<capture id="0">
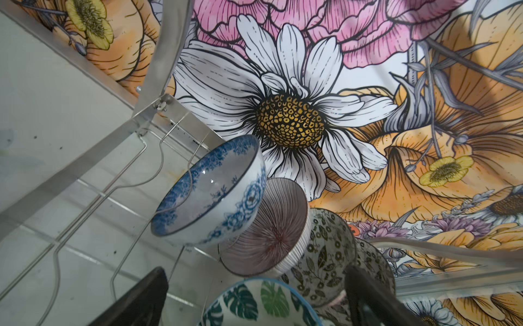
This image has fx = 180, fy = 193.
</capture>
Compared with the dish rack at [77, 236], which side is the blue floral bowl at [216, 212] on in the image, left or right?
right
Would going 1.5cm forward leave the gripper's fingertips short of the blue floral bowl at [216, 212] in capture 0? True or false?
true
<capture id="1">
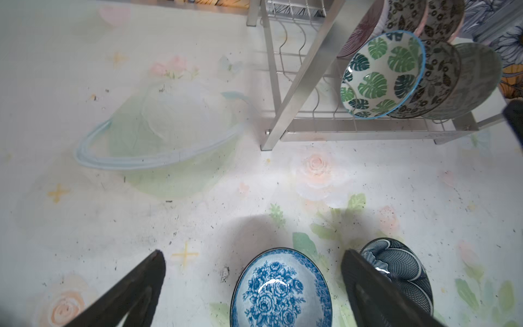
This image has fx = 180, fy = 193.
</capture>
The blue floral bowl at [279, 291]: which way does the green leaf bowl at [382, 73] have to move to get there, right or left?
left
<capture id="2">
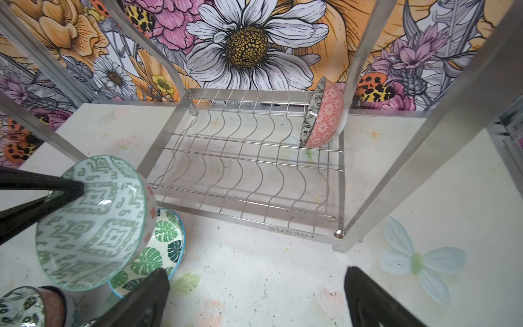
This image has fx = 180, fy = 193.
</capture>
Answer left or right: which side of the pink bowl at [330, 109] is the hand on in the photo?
left
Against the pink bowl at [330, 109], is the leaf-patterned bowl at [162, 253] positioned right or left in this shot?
left
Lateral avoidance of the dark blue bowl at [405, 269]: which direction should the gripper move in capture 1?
left
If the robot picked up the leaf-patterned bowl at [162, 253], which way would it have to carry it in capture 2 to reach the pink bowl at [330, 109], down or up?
up
